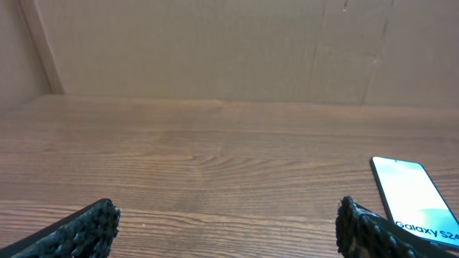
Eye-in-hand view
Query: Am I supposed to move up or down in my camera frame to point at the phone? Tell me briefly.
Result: Direction: down.
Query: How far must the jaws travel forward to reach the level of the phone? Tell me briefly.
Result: Still 14.9 cm.
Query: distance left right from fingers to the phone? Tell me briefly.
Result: It's 24.2 cm to the right.
